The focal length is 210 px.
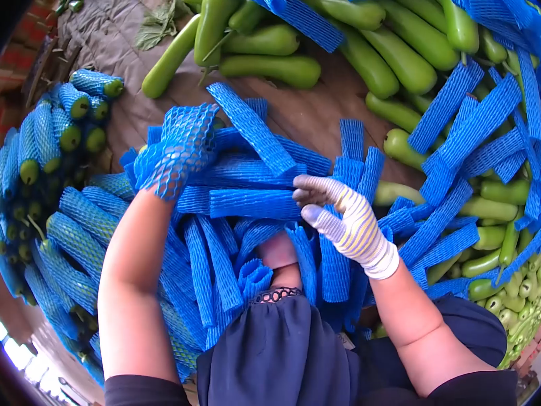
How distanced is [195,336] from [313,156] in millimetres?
476

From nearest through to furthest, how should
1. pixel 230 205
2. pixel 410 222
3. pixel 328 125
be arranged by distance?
pixel 230 205
pixel 410 222
pixel 328 125

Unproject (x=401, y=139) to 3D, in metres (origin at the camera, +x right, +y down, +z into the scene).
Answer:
(0.284, -0.137, 0.372)

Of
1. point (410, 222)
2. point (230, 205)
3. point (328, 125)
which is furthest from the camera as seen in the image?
point (328, 125)

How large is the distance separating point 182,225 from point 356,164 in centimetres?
39.9

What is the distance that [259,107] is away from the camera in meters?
0.389

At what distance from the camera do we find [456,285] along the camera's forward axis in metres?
0.382

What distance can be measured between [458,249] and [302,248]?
392mm

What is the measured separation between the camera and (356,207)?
8.56 inches

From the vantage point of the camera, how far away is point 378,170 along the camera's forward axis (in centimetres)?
37.3

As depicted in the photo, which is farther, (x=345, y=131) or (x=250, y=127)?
(x=345, y=131)

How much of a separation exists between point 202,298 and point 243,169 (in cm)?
25.0

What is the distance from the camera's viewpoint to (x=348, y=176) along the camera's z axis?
38.5 centimetres

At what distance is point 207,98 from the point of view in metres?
0.413

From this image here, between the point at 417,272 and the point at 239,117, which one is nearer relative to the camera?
the point at 239,117

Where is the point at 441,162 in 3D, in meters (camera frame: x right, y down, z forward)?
(0.342, -0.080, 0.308)

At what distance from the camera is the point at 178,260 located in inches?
15.16

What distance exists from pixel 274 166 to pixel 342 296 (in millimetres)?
276

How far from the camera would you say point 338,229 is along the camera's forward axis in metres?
0.216

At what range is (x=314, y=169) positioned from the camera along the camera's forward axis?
0.408 m

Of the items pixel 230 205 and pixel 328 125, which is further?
pixel 328 125

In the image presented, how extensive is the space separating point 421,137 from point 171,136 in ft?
1.550

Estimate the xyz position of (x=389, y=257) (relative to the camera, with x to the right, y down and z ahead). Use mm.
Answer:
(146, 69, 221)
